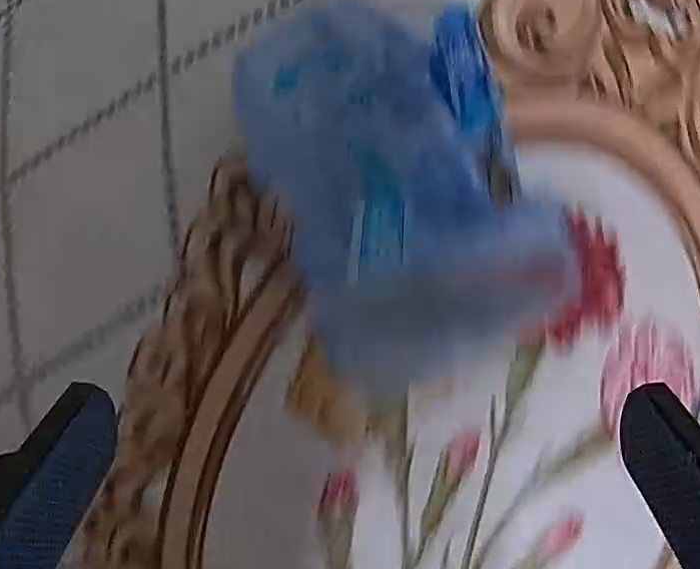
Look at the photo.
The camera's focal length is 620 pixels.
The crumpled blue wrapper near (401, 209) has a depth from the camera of 16.2cm.
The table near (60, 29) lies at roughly 17.9cm from the camera.
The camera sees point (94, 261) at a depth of 17.6cm.
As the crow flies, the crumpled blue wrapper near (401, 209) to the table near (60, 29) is 13.1cm.
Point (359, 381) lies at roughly 17.7cm from the camera.
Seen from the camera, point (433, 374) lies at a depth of 17.7cm.
